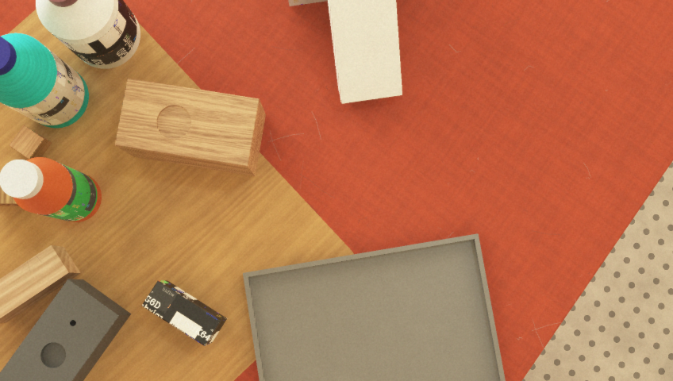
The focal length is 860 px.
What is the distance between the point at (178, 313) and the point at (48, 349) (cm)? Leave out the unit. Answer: 12.1
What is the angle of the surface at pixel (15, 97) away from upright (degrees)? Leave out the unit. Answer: 29
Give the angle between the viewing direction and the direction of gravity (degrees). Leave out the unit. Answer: 6
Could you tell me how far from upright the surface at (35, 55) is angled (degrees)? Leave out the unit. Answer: 29
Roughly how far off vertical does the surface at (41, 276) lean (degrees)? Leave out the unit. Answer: 90
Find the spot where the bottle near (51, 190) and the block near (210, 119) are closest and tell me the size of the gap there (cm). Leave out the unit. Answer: 4.2
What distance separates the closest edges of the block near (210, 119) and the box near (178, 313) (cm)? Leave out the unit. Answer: 11.1
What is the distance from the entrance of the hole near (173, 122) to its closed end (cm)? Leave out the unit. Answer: 0.3
